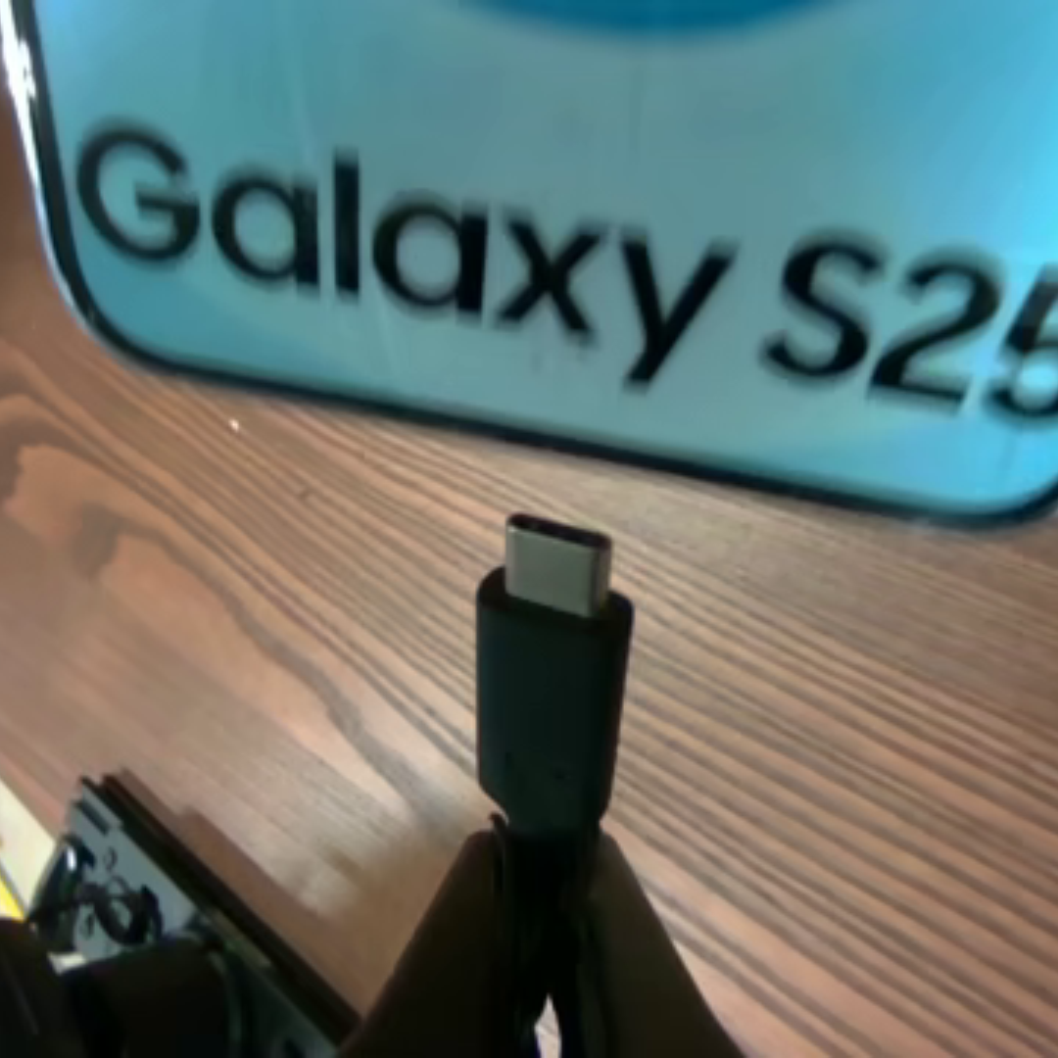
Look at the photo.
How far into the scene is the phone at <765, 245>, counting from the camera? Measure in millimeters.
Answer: around 54 millimeters
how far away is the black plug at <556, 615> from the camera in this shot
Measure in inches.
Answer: around 3.2 inches
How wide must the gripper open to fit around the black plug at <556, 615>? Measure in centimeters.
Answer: around 1.3 centimeters
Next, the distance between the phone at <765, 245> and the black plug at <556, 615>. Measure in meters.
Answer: around 0.038 meters
